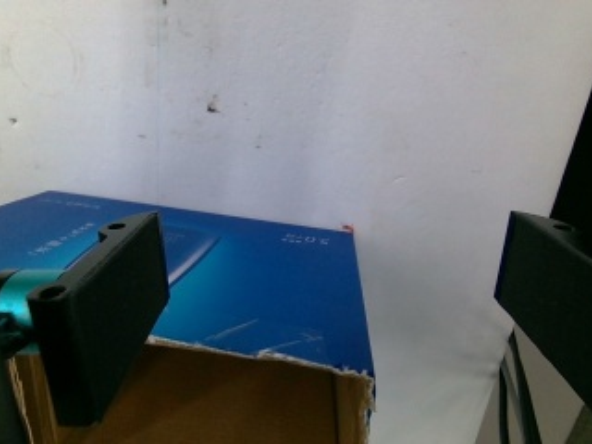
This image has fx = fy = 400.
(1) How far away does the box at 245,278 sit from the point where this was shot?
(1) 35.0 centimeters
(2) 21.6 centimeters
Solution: 2
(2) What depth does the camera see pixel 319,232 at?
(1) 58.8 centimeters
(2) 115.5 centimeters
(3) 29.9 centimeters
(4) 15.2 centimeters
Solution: 3
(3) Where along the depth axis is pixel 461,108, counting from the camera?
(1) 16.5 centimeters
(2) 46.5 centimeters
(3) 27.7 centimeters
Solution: 3
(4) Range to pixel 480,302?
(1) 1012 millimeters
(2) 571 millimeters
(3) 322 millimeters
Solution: 3
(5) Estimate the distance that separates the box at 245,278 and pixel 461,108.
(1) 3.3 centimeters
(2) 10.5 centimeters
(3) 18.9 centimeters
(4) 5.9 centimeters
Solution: 3
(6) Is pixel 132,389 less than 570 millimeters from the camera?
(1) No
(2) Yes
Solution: 2
